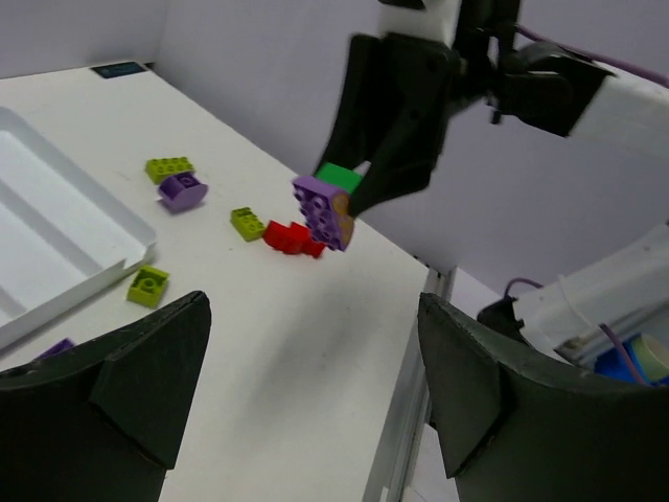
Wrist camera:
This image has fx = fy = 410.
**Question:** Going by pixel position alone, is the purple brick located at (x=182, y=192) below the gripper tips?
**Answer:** no

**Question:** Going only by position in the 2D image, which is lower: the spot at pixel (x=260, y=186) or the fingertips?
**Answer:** the fingertips

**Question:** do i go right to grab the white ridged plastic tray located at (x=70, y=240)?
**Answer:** no

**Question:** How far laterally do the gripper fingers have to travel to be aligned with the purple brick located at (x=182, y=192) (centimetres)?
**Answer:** 19 to the left

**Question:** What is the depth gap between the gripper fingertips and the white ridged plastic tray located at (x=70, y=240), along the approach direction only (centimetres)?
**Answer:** 20

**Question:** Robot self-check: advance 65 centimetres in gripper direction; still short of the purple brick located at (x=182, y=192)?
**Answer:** no

